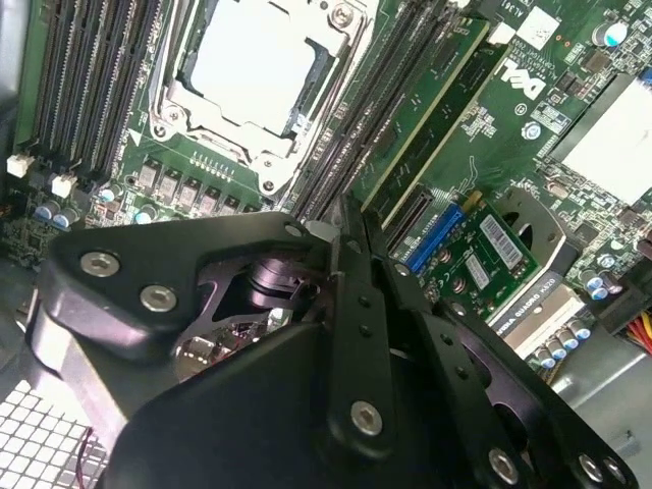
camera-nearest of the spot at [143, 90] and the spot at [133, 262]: the spot at [133, 262]
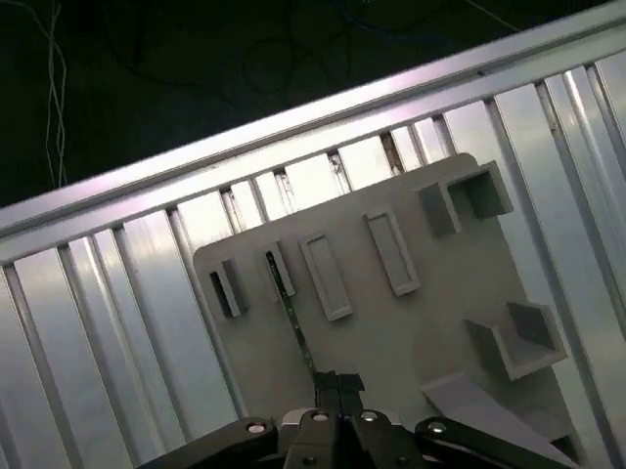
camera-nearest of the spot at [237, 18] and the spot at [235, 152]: the spot at [235, 152]
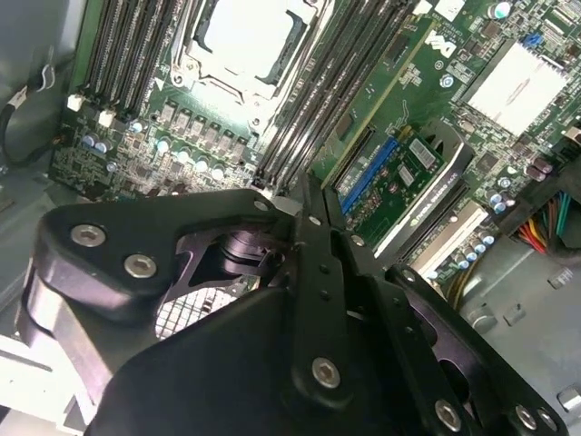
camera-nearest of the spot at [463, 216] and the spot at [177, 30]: the spot at [177, 30]
